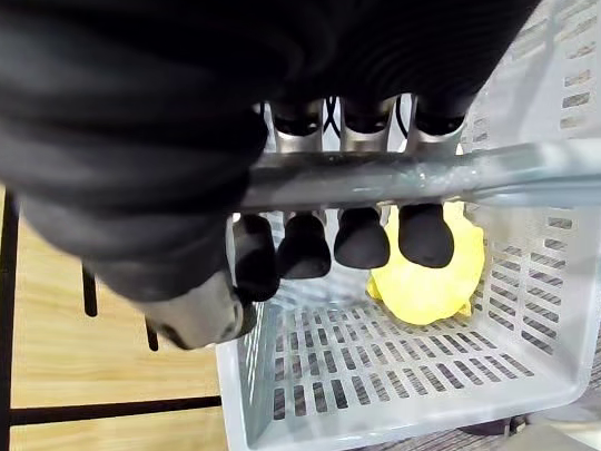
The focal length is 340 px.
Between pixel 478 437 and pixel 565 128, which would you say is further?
pixel 478 437

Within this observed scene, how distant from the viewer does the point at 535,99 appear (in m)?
0.258

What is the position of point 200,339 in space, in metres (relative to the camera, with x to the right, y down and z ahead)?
(-0.026, 0.030, 0.087)

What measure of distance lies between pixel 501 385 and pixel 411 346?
0.245 feet

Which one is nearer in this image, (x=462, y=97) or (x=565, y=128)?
(x=462, y=97)

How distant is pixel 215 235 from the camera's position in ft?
0.214

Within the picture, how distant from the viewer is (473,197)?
9.9 centimetres

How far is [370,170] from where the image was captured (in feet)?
0.314

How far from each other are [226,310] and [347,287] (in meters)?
0.305

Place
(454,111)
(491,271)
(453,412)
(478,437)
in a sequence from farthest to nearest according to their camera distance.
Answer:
(478,437)
(491,271)
(453,412)
(454,111)

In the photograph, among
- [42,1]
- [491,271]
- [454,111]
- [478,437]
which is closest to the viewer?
[42,1]

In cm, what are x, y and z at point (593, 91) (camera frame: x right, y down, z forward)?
(18.3, -8.3, 21.2)

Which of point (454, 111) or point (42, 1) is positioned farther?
point (454, 111)

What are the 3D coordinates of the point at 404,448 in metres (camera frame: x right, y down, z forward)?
(0.191, 0.408, 0.586)

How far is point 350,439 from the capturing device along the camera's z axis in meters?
0.219

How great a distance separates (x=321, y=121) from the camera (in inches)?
4.27

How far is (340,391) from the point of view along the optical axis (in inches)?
10.10

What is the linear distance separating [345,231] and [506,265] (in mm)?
246

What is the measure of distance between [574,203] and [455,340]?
243 mm

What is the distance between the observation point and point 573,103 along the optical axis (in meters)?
0.227

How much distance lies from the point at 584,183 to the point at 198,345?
0.375ft

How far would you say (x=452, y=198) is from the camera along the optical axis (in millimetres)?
100

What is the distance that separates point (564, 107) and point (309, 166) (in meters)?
0.234
